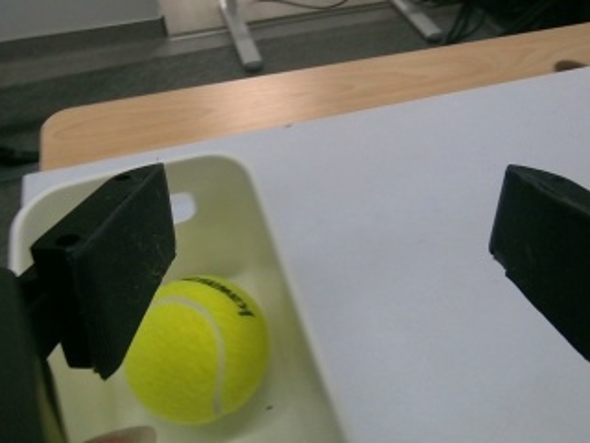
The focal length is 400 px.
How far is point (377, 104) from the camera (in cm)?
40.1
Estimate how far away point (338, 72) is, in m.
0.429
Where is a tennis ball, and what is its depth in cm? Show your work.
Location: (194, 364)
Edge pixels: (169, 420), (232, 285)
Apparent span = sqrt((232 - 169)**2 + (420 - 285)**2) = 149 px
Real span ~ 6.3 cm
Depth = focal length * real span / apparent span = 400 * 6.3 / 149 = 16.9 cm
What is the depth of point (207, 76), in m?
1.511
